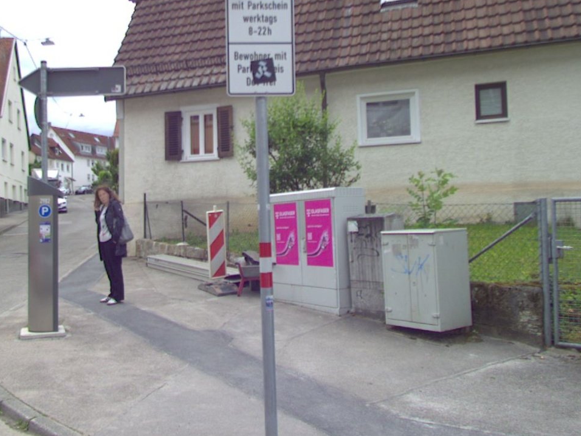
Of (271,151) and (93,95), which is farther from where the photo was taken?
(271,151)

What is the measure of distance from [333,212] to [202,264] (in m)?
4.42

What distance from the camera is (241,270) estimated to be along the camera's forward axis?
1020 centimetres

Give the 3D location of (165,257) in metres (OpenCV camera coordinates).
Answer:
(-2.66, 0.82, 12.70)

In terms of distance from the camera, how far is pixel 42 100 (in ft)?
23.5

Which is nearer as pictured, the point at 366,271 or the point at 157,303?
the point at 366,271

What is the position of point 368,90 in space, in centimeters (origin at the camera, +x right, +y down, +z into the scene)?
(159, -259, 1302)

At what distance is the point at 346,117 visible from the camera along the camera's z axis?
1315 centimetres

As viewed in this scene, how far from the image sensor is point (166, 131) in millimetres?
14047

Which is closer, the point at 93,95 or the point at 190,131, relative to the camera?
the point at 93,95

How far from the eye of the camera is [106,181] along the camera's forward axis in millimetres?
75266

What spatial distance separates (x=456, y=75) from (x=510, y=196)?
2555 millimetres

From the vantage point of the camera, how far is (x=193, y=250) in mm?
11693

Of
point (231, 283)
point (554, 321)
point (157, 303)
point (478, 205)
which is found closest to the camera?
point (554, 321)

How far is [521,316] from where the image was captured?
6.61m

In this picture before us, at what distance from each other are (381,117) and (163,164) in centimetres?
502

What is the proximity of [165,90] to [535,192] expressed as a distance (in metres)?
7.89

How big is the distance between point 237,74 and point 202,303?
18.5ft

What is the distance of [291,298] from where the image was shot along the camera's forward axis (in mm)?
8397

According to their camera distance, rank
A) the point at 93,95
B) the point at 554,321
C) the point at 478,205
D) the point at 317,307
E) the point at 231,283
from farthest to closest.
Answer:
1. the point at 478,205
2. the point at 231,283
3. the point at 317,307
4. the point at 93,95
5. the point at 554,321

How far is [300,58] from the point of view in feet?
12.4

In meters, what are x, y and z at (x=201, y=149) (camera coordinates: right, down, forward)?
(-2.07, -1.55, 13.96)

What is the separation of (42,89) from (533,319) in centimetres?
609
